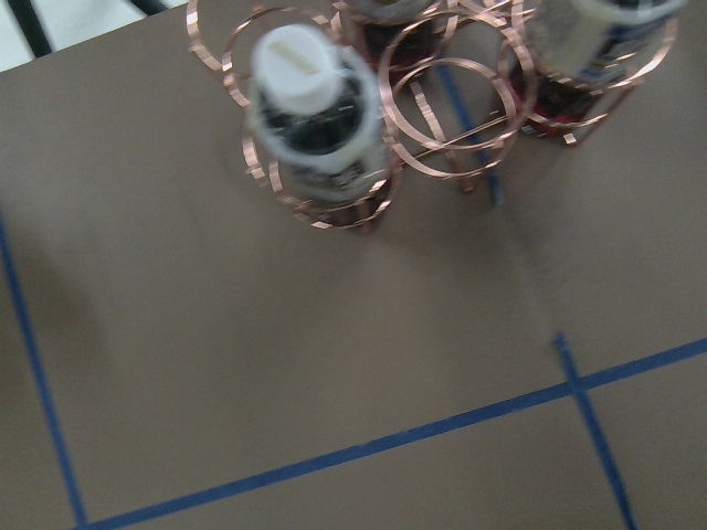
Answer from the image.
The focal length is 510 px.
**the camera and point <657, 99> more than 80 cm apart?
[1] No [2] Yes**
[1]

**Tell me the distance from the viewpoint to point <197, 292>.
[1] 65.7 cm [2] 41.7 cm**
[2]

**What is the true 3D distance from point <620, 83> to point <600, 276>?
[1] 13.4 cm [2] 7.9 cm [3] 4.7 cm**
[1]

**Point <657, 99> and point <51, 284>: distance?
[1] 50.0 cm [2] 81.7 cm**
[1]

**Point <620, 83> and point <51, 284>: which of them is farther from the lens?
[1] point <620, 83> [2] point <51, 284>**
[2]

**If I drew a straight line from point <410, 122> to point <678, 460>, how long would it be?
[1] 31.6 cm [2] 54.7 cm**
[1]

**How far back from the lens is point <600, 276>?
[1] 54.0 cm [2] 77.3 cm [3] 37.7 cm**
[3]

